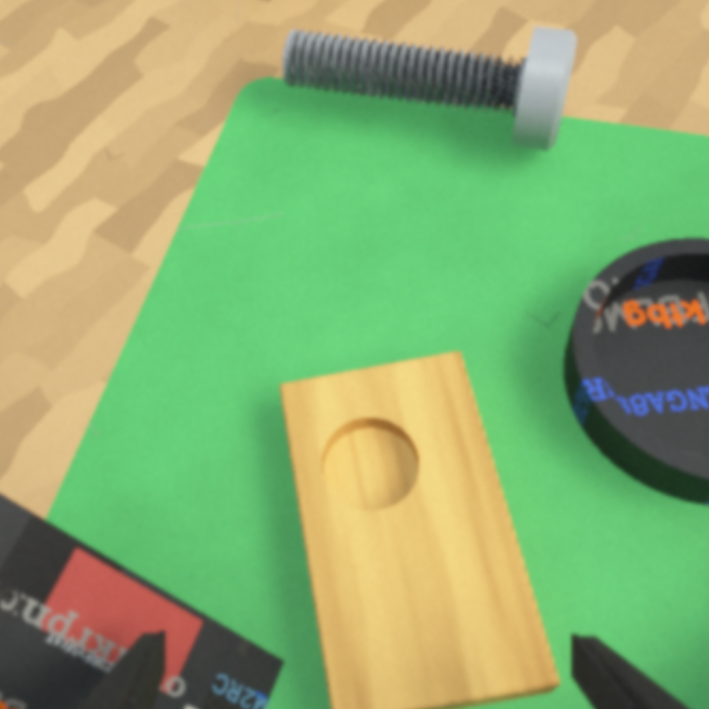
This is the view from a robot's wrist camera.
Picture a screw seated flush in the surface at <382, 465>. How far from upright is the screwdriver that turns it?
0°

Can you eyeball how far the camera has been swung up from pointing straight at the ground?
28°

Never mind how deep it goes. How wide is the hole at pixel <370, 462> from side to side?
2.0 cm

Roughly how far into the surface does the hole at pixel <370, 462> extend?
0.6 cm

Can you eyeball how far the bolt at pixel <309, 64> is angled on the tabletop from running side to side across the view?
15°

